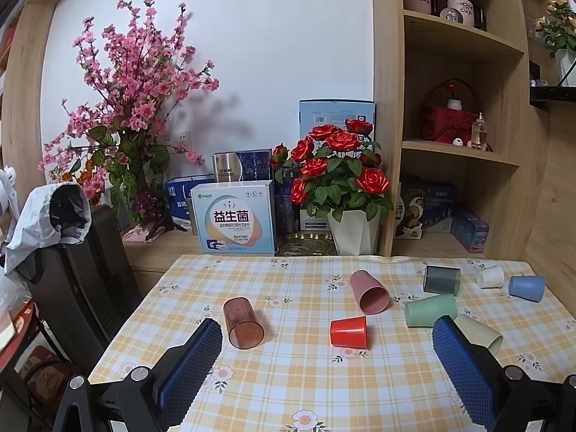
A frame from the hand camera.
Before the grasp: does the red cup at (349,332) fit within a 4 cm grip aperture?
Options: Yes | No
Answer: No
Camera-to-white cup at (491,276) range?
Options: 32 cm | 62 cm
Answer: 62 cm
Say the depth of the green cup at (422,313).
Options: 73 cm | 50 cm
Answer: 50 cm
